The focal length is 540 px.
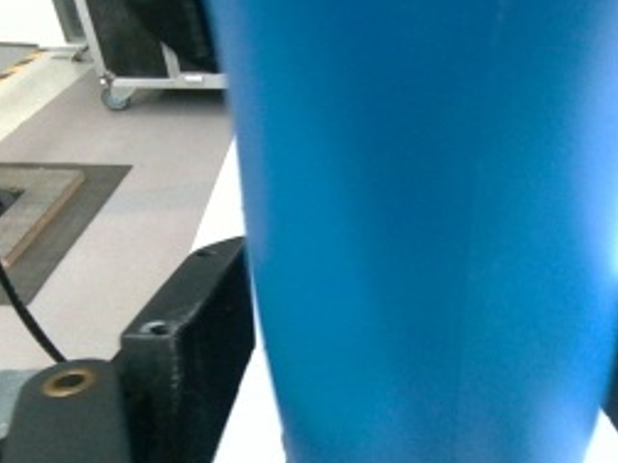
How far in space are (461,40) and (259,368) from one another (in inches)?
7.68

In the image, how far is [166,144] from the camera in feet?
7.626

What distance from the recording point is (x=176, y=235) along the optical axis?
70.36 inches

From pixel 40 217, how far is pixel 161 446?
6.585 feet

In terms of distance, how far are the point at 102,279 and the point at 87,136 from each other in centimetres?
103.0

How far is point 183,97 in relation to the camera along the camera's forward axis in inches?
108.14

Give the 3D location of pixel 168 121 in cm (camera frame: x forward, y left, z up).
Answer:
(251.1, 62.9, 49.7)

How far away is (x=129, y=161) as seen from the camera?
2212mm

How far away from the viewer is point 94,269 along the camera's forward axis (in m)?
1.658

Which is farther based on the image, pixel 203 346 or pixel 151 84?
pixel 151 84

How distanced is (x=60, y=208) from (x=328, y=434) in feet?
6.757

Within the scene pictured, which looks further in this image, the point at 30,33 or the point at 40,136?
the point at 30,33

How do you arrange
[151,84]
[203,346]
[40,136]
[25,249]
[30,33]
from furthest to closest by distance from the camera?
[30,33]
[151,84]
[40,136]
[25,249]
[203,346]

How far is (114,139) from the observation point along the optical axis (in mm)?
2387

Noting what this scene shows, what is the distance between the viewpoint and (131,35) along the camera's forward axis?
9.225 ft

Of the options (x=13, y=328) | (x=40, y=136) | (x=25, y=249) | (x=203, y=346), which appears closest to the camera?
(x=203, y=346)

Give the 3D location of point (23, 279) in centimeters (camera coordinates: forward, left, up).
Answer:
(163.9, 83.1, -14.2)

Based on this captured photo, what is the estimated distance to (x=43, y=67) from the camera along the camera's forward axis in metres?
3.172

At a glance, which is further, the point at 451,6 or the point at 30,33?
the point at 30,33

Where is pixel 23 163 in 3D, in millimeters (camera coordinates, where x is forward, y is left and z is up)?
(2246, 1133, 269)

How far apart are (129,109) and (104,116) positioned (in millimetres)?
122

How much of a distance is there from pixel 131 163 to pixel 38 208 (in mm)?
402

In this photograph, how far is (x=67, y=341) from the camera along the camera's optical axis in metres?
1.424
